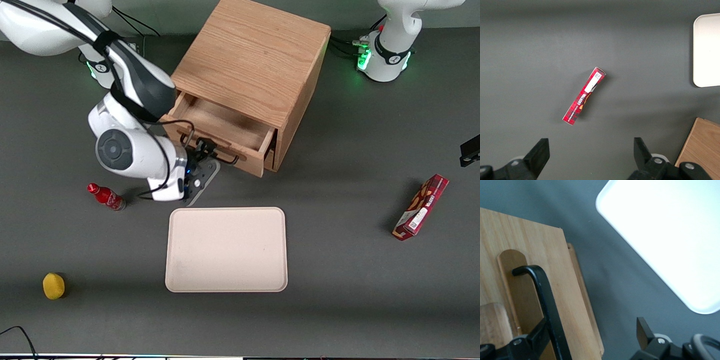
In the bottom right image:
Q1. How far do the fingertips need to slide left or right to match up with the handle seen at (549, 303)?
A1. 0.039 metres to the left, more or less.

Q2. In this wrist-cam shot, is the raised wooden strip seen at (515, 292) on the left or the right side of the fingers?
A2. Going by the photo, left.

